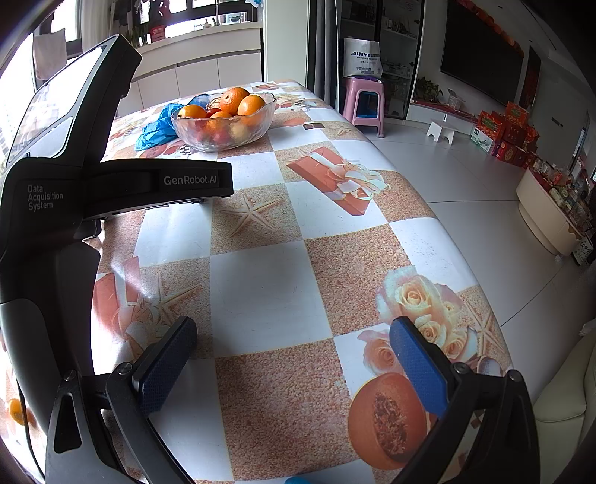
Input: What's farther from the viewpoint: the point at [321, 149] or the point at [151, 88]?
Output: The point at [151, 88]
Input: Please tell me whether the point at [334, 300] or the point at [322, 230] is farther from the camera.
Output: The point at [322, 230]
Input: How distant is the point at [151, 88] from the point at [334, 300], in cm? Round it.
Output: 176 cm
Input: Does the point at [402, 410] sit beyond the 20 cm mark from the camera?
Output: No
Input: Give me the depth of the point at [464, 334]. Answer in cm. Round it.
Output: 10 cm
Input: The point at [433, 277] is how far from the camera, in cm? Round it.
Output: 13 cm
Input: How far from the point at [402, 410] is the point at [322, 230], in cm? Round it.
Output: 12 cm
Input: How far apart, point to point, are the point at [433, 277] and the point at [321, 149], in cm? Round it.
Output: 17 cm
